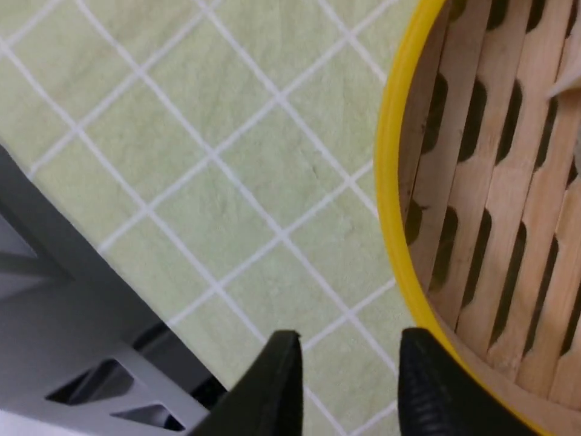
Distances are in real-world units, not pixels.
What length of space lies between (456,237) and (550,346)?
0.206 feet

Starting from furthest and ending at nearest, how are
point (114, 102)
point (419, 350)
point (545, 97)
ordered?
1. point (114, 102)
2. point (545, 97)
3. point (419, 350)

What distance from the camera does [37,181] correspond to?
0.27 metres

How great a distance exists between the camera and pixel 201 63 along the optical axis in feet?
0.81

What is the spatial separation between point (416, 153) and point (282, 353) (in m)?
0.15

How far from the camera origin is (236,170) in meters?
0.25

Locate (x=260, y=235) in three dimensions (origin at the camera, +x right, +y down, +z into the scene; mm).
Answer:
(-14, 8, 254)

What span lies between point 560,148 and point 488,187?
31 millimetres

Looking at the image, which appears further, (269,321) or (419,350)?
(269,321)

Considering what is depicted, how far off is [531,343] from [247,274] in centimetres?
13.0

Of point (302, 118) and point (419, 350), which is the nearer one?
point (419, 350)

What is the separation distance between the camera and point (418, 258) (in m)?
0.23

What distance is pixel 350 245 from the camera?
9.73 inches

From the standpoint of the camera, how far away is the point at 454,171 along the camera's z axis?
222 millimetres

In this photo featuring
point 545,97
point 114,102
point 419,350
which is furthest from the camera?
point 114,102

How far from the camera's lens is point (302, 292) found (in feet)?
0.84

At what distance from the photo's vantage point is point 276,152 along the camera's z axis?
24.7cm

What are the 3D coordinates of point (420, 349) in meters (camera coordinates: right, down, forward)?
(0.023, 0.024, 0.097)

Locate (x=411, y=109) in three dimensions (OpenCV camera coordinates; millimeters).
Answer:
(49, -44, 218)

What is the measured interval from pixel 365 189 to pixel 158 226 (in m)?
0.10

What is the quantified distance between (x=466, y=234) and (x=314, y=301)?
0.08 m

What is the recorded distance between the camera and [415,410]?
0.08m
